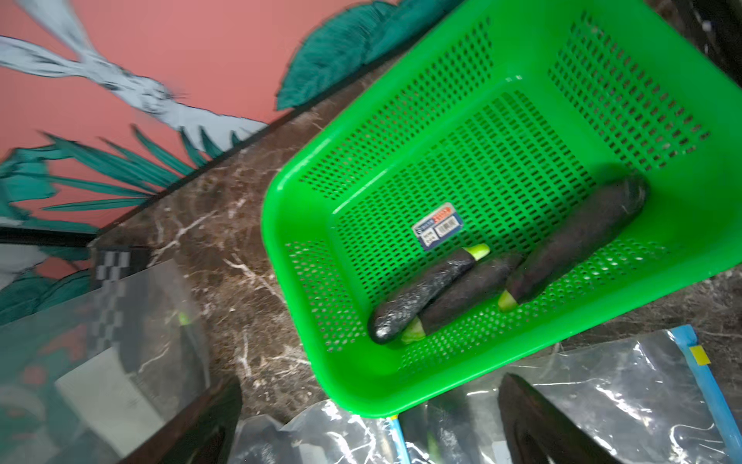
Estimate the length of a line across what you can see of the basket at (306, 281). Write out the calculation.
Actual size ≈ 26.9 cm
Edge pixels: (438, 25), (572, 334)
Apparent size = √((572 - 438)² + (334 - 25)²) = 337 px
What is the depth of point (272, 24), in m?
0.325
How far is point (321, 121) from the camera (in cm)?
40.2
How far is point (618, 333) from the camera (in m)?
0.253
